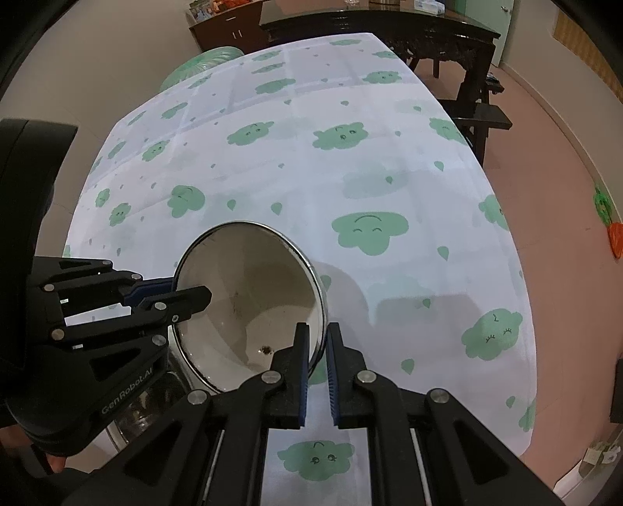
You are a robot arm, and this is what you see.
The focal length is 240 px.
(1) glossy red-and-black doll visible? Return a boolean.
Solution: false
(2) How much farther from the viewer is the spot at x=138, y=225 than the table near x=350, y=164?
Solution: 3.6 cm
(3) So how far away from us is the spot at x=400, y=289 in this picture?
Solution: 19.5 cm
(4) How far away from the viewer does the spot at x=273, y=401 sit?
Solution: 6.9 cm
